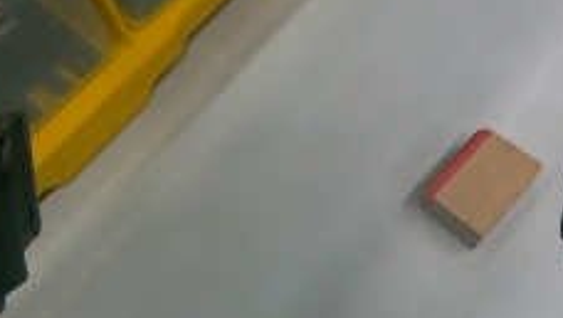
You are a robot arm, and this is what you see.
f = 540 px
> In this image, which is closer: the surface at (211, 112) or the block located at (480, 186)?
block located at (480, 186)
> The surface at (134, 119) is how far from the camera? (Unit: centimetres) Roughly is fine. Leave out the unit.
24
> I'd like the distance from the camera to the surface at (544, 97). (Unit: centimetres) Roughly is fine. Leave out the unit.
22
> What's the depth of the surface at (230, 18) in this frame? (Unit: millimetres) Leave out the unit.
253
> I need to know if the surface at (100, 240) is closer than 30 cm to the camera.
yes
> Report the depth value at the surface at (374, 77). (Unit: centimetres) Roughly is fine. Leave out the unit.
23
